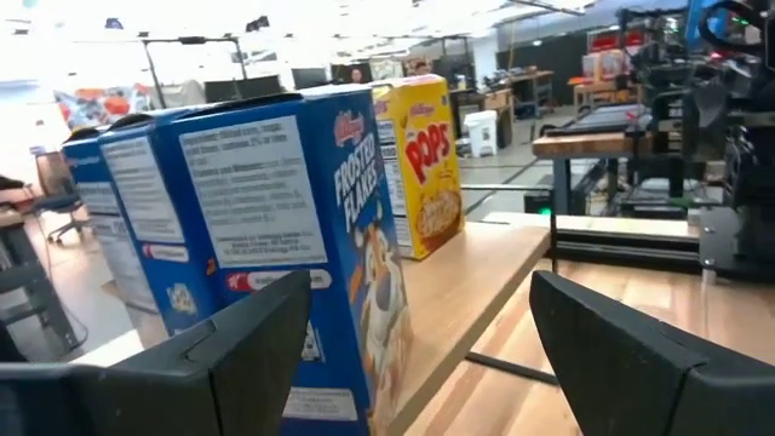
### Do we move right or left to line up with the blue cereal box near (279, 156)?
left

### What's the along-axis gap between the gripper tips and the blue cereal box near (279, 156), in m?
0.017 m

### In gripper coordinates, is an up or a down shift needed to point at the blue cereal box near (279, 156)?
up

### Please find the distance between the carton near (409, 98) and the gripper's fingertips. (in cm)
18.4 cm

